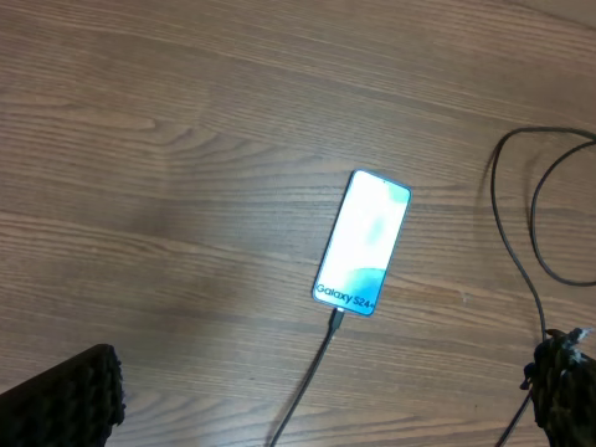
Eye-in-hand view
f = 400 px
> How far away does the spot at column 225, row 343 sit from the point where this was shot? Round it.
The depth is 44 centimeters.
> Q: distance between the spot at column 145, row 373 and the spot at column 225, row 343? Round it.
About 9 centimeters, straight-line.
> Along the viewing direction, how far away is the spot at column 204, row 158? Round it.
Roughly 45 centimeters.
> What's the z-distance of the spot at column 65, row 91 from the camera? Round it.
43 centimeters or so.
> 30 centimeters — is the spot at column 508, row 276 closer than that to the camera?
No
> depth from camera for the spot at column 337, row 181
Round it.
The camera is 47 centimeters from the spot at column 337, row 181.
